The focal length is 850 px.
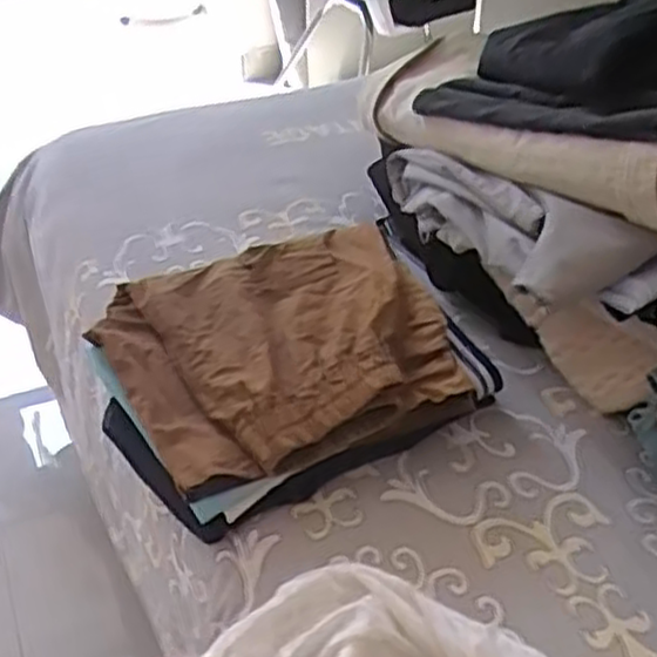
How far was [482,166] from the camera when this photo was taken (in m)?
0.77

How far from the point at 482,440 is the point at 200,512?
9.64 inches

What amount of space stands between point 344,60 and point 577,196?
6.953ft

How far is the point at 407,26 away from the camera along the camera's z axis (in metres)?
1.97

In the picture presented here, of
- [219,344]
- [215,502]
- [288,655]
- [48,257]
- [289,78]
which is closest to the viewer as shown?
[288,655]

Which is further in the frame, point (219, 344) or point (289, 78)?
point (289, 78)

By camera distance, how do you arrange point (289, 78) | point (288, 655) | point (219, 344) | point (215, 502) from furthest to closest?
point (289, 78), point (219, 344), point (215, 502), point (288, 655)

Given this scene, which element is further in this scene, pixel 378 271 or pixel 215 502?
pixel 378 271

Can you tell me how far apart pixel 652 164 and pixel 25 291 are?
37.10 inches

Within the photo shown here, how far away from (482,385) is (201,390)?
23.8 centimetres

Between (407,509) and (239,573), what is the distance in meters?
0.14

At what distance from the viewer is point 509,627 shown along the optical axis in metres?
0.58

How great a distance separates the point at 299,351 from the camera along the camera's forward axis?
705 millimetres

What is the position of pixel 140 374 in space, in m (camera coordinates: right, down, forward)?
(-0.157, 0.038, 0.701)

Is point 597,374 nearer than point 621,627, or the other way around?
point 621,627

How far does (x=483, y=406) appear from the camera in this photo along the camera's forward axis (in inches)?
29.80

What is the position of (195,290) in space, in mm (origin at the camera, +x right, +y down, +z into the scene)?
(-124, -35, 782)

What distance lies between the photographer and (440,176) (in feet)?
2.65

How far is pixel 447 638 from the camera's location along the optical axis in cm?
53.6

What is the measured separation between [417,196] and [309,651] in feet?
1.54

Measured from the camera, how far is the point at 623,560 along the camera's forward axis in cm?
63.1

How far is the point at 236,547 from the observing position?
641 mm

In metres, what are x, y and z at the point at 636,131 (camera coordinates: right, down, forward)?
(0.220, -0.141, 0.609)
